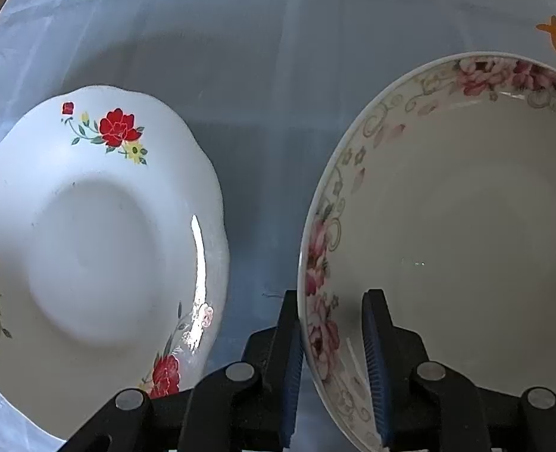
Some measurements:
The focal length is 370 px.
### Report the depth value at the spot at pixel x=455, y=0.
The distance between the lens and the spot at pixel x=455, y=0 is 19.2 cm.

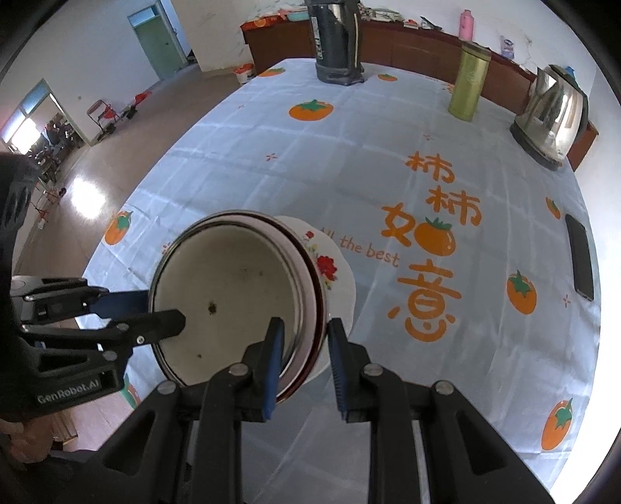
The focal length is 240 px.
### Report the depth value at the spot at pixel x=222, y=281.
The distance between the lens and the spot at pixel x=222, y=281 is 16.8 cm.

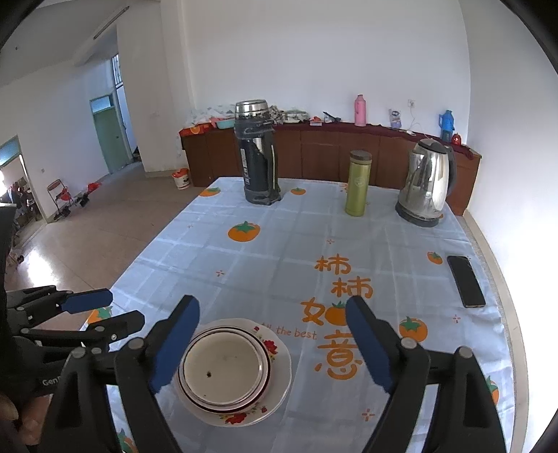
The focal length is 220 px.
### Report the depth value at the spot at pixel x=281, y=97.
The distance between the lens and the spot at pixel x=281, y=97 is 233.8 cm.

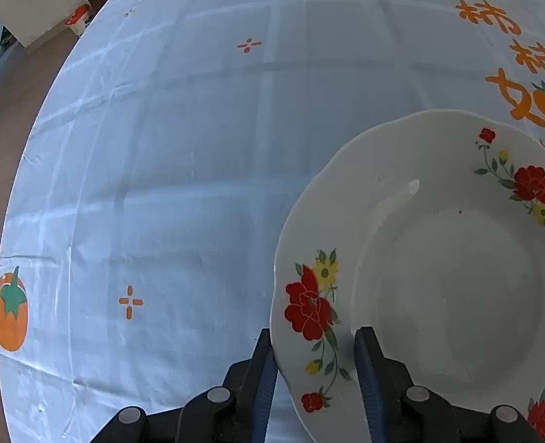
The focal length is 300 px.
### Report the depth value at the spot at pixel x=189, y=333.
The distance between the lens and the spot at pixel x=189, y=333 is 16.3 cm.

